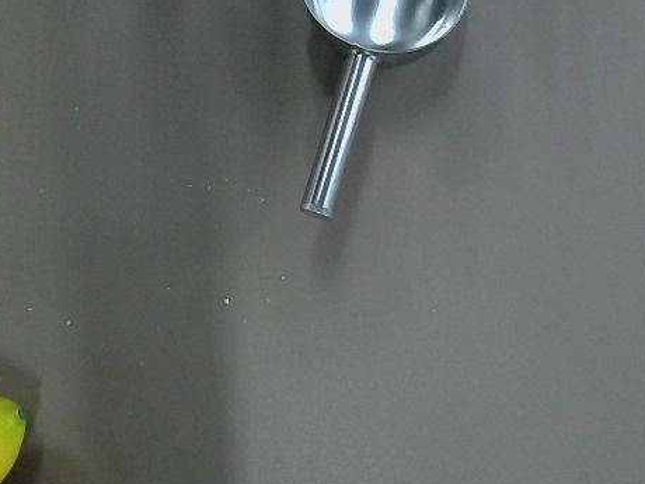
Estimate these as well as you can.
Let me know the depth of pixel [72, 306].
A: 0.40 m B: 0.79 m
A
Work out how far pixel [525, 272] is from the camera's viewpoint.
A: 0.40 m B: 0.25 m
A
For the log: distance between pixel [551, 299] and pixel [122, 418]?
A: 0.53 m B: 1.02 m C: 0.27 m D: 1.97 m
C
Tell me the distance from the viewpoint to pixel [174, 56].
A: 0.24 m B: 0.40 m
B
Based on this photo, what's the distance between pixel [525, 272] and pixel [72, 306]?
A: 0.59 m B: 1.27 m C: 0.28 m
C
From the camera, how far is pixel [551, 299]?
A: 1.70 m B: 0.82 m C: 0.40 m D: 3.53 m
C
